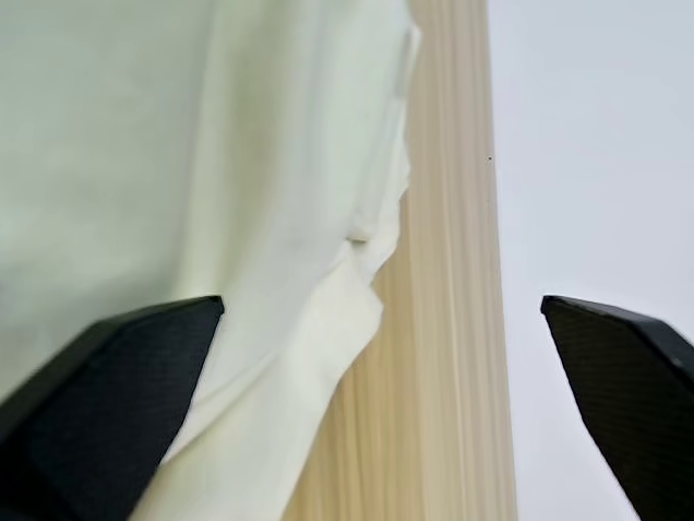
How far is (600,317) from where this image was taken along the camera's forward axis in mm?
70

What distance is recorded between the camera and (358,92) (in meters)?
0.159

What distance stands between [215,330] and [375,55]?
0.146m

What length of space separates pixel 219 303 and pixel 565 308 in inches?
3.57

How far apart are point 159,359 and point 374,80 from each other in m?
0.156

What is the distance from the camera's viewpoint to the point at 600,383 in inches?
2.75

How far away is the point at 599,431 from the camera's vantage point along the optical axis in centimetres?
6.9

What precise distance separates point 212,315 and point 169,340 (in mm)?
17

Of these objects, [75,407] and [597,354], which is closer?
[75,407]

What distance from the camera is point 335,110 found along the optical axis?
148 mm

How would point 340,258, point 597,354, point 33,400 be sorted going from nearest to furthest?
point 33,400 → point 597,354 → point 340,258

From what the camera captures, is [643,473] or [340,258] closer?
[643,473]

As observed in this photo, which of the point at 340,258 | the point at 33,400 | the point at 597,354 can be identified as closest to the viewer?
the point at 33,400

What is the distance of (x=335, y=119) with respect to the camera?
0.149 meters

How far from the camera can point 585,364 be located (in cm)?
7.5

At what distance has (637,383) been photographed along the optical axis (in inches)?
2.32

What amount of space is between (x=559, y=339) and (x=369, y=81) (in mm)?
140

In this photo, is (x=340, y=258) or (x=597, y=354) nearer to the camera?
(x=597, y=354)

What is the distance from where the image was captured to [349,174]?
0.158 metres

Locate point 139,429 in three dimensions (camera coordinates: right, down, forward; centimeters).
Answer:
(-3.9, 3.2, 6.1)

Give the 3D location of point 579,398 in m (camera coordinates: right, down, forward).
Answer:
(0.056, 0.033, 0.077)

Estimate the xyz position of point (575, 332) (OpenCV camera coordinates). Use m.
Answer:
(0.055, 0.017, 0.079)
